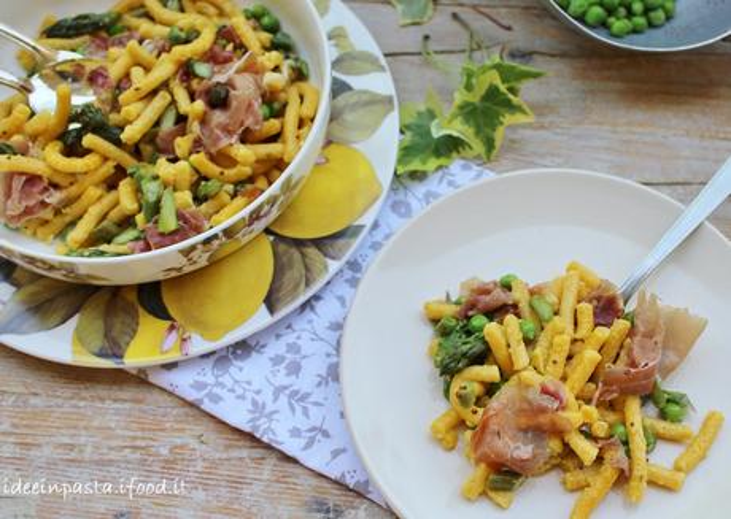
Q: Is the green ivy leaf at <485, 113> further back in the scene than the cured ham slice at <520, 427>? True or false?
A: true
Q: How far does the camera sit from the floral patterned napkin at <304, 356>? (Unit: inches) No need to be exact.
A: about 28 inches
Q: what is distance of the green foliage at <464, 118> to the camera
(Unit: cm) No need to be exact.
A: about 76 centimetres
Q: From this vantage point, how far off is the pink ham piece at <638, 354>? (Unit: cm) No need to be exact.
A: about 65 centimetres
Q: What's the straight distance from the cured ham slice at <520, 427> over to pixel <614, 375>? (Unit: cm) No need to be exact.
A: about 5 centimetres
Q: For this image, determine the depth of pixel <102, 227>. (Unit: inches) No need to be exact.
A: about 27 inches
